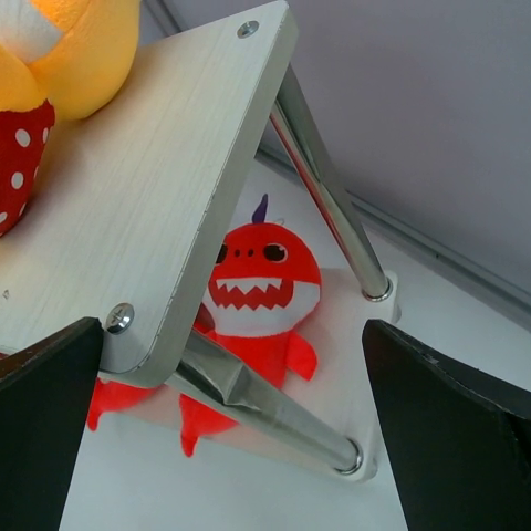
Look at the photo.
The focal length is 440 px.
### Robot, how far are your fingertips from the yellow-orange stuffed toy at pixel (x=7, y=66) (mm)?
The gap from the gripper tips to the yellow-orange stuffed toy at pixel (x=7, y=66) is around 139 mm.

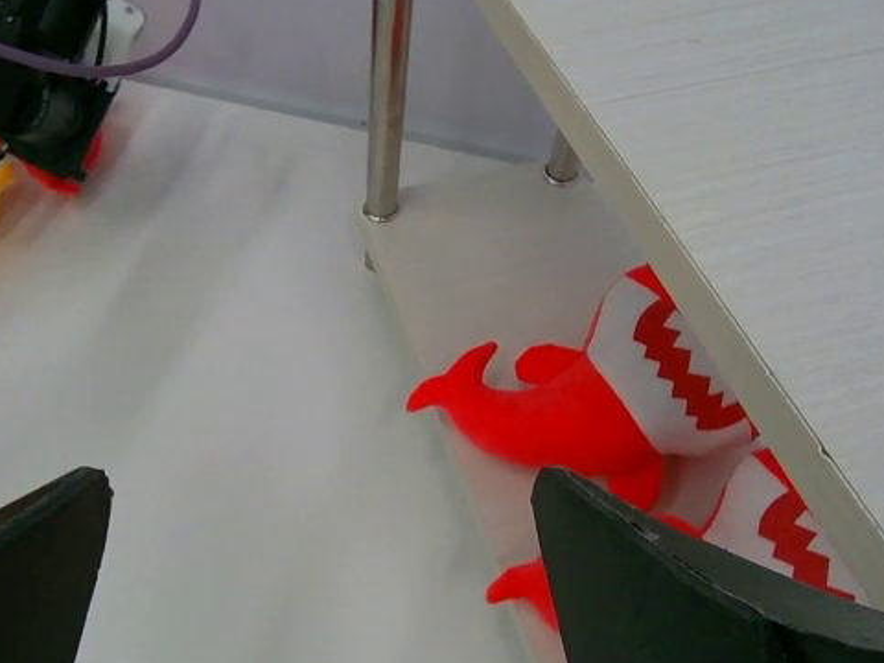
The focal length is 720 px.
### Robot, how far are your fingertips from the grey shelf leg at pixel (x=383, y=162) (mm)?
The gap from the gripper tips to the grey shelf leg at pixel (x=383, y=162) is around 437 mm.

